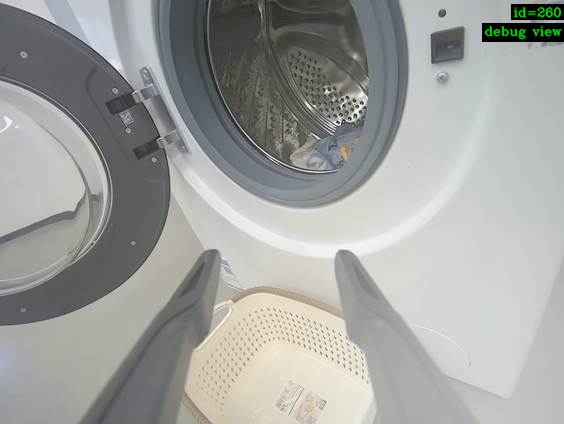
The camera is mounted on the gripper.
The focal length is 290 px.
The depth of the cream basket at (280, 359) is 51.3 cm.
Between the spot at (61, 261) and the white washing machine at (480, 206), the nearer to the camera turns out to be the white washing machine at (480, 206).
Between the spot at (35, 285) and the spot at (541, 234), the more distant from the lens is the spot at (35, 285).
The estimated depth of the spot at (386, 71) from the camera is 22.4 cm.
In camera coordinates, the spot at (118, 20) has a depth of 31.0 cm.
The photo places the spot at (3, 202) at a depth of 31.7 cm.
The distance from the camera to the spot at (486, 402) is 38.7 cm.
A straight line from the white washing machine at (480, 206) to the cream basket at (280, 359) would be 41.6 cm long.
